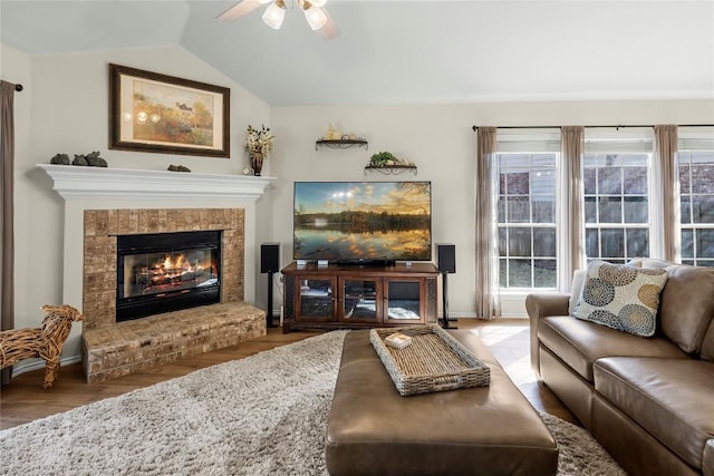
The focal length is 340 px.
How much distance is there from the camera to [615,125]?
3975mm

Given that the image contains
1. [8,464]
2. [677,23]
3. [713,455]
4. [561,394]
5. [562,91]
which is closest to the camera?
[713,455]

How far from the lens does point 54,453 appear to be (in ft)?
5.75

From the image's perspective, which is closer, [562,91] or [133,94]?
[133,94]

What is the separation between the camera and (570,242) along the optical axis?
394 cm

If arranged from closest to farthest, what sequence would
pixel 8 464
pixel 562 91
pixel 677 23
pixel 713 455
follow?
pixel 713 455
pixel 8 464
pixel 677 23
pixel 562 91

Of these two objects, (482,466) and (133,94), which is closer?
(482,466)

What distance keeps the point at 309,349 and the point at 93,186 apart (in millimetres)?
2306

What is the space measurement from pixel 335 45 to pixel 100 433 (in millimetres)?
3482

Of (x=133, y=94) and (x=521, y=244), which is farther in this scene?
(x=521, y=244)

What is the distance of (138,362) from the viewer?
272cm

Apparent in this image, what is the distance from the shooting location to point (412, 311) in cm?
359

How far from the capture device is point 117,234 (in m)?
3.09

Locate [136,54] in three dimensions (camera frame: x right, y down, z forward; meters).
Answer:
(-2.06, -1.72, 3.22)

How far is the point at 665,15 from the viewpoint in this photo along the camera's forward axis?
2.89 m

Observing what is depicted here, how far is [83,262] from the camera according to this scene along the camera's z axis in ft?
9.62

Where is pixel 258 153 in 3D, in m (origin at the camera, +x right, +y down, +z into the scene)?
(-1.11, -0.95, 3.88)

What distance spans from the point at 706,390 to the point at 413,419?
125 cm

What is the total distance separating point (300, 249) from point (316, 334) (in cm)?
96

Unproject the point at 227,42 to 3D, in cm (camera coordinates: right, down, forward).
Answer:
(-126, -189, 334)

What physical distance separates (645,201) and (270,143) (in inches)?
176

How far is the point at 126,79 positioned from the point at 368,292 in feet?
10.0

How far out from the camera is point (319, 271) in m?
3.62
